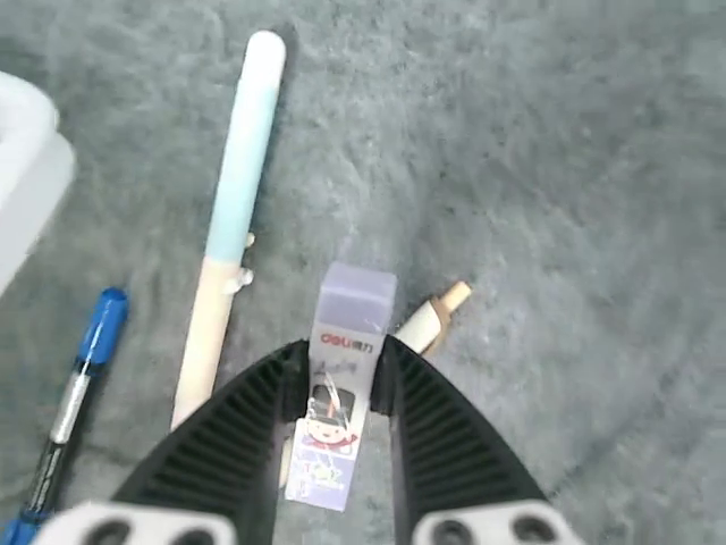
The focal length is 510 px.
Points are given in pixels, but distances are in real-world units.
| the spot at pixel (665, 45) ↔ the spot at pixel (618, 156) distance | 0.035 m |
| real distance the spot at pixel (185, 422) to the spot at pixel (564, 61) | 0.149 m |
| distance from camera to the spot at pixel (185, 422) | 0.096 m |
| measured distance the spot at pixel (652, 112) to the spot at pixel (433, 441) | 0.133 m |
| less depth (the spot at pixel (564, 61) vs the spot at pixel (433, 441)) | the spot at pixel (433, 441) |
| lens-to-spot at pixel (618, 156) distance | 0.169 m |
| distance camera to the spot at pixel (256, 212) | 0.175 m |
